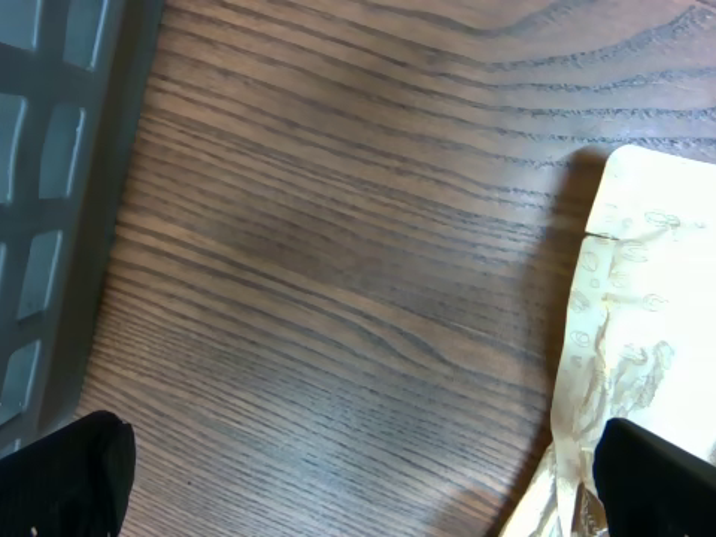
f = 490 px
Along the viewing direction, how far away is the bag located at column 674, row 284?
(A) 0.034 m
(B) 0.065 m
(C) 0.125 m
(C)
how far between the bag located at column 674, row 284 and the surface at column 267, row 225
(A) 0.129 m
(B) 0.044 m
(C) 0.076 m
(A)
Taking depth into account, what's the distance between the surface at column 175, row 190 and the surface at column 569, row 134?
(A) 0.303 m
(B) 0.141 m
(B)
